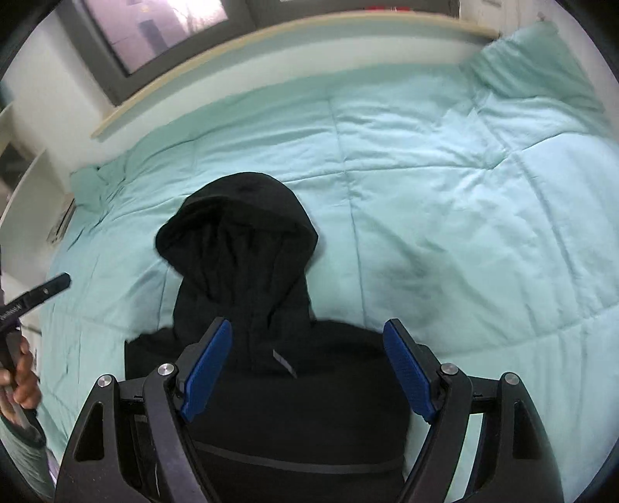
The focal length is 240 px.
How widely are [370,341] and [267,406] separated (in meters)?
0.15

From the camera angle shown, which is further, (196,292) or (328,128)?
(328,128)

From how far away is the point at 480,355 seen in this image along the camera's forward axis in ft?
0.78

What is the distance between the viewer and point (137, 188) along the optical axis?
1.847 ft

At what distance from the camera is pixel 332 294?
0.34 m

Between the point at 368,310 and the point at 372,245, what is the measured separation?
10.2 centimetres

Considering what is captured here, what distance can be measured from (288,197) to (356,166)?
0.18m

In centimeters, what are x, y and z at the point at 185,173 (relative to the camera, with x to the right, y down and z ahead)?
(-30.7, -22.1, 53.0)

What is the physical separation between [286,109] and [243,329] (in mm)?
516

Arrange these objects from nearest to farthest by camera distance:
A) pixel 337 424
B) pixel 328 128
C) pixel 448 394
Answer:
pixel 448 394, pixel 337 424, pixel 328 128

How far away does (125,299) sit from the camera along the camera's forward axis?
0.44 meters

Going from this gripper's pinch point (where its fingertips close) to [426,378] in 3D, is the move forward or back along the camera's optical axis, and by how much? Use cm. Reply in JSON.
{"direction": "back", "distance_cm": 5.9}

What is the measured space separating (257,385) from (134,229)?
498 millimetres

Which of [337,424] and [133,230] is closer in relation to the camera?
[337,424]

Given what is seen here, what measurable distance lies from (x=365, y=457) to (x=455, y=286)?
0.26 m

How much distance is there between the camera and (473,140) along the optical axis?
0.38 meters

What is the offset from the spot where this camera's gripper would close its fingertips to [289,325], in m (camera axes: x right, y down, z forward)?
(-0.022, 0.052, 0.188)

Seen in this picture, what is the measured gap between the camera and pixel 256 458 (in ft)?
0.74

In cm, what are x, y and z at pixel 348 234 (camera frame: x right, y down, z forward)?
(6.8, -4.1, 37.8)

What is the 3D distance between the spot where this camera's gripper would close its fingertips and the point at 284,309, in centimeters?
20.5

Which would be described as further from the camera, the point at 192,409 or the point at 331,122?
the point at 331,122

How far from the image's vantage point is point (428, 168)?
0.39 m

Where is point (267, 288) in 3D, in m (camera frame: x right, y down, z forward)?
(-0.055, 0.041, 0.344)

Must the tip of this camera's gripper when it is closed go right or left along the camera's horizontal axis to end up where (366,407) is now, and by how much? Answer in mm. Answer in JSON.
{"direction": "right", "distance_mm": 70}

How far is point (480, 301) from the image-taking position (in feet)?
0.88

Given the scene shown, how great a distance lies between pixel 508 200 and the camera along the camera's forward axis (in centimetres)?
30.4

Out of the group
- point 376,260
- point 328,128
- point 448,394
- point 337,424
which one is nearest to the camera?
point 448,394
